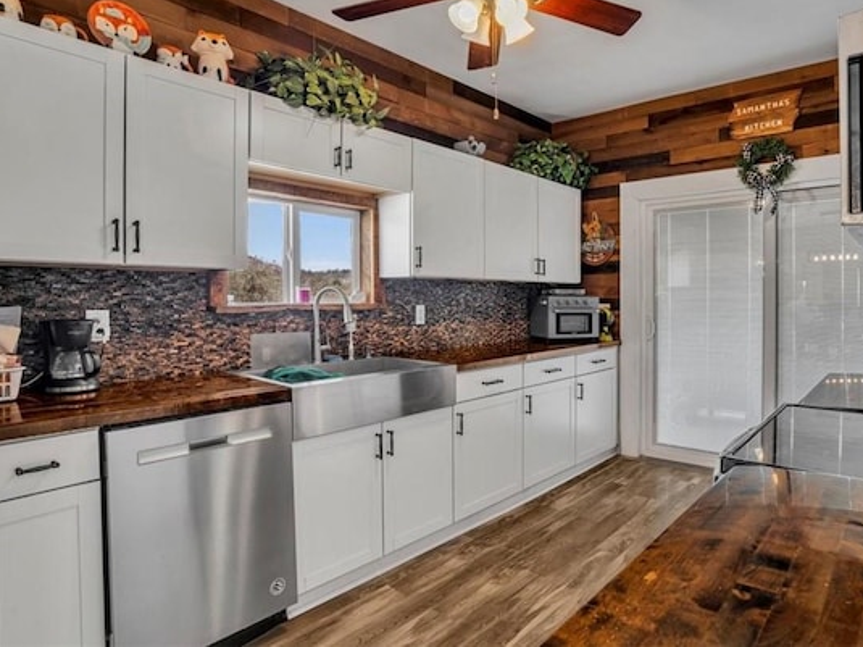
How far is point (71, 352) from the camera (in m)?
1.96
